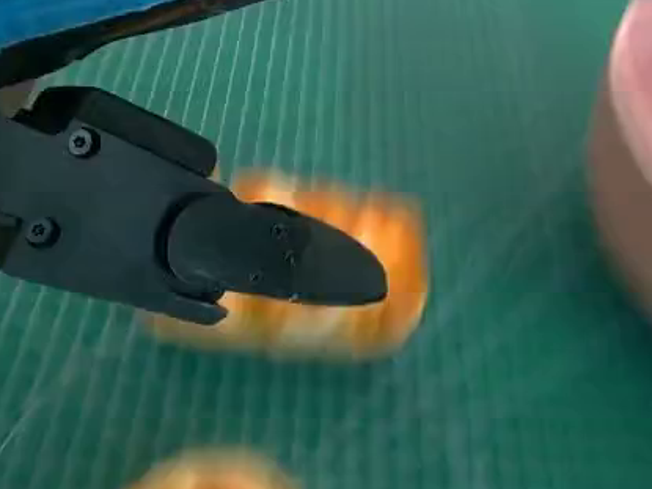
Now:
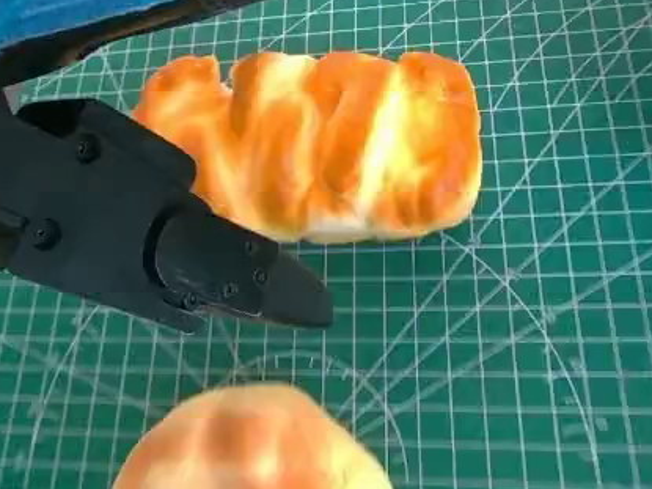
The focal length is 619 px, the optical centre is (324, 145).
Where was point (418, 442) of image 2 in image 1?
out of view
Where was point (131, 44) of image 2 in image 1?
hidden
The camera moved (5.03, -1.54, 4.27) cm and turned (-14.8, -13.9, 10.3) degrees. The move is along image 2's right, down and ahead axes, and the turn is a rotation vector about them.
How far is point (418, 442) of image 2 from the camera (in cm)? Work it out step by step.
In image 1: out of view, so can't triangulate
Depth by eye ≈ 18.1 cm
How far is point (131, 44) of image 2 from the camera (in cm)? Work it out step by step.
In image 1: hidden, so can't triangulate
Depth by eye ≈ 26.3 cm
